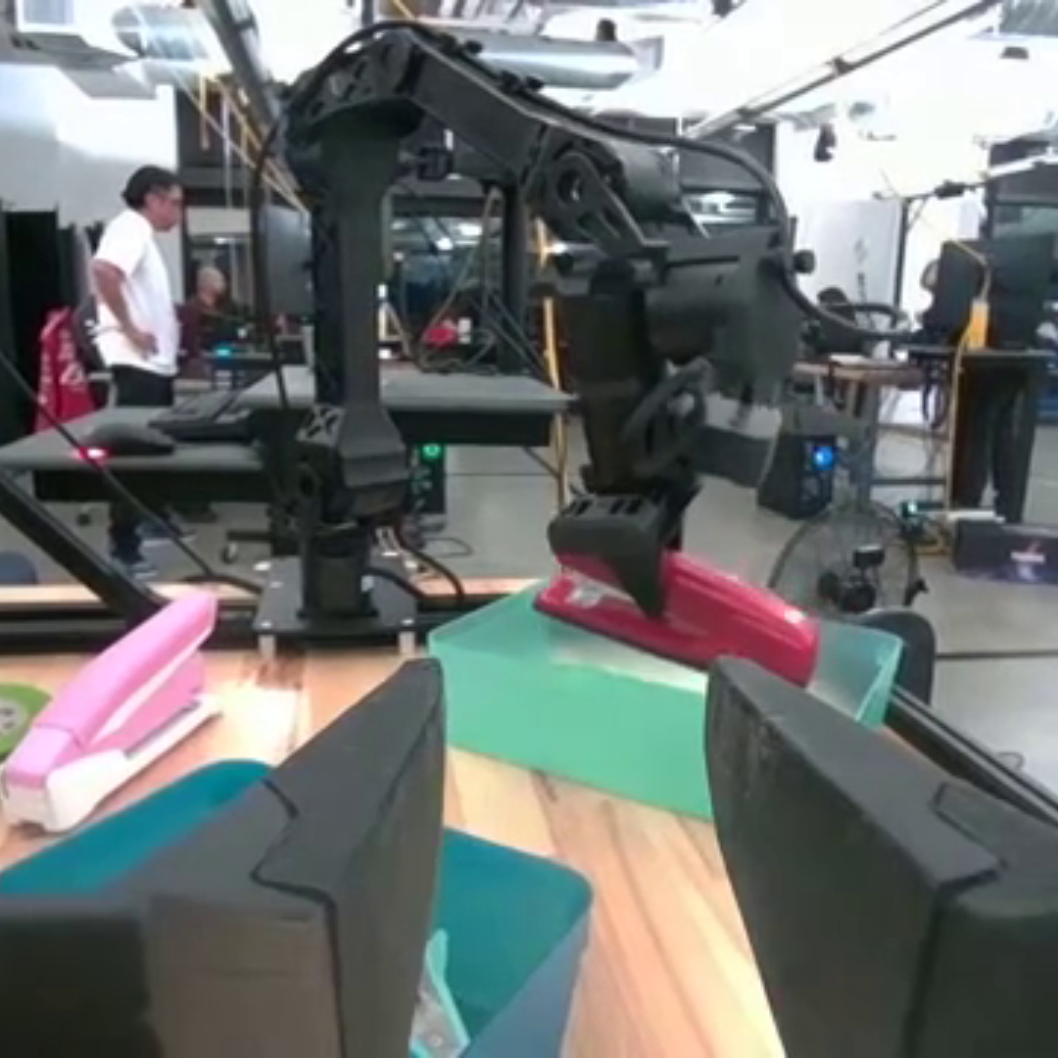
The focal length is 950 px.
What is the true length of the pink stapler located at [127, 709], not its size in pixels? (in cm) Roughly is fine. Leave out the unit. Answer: 14
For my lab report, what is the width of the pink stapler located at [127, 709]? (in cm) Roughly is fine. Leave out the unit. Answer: 6
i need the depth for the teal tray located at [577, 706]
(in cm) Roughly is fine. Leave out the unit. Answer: 54
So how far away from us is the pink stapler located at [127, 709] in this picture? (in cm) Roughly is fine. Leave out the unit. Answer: 52
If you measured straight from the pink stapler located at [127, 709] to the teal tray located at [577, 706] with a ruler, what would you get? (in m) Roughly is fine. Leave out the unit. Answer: 0.25
